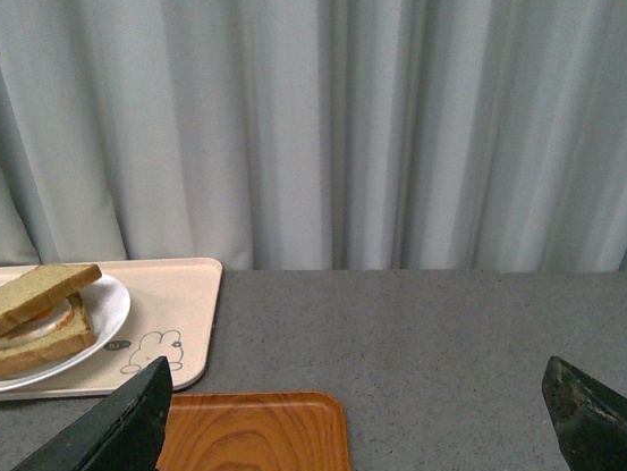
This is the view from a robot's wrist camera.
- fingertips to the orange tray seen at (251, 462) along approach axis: 18 centimetres
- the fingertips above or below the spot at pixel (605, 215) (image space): below
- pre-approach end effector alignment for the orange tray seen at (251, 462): left 6 centimetres, then down 28 centimetres
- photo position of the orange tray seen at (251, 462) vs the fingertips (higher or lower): lower
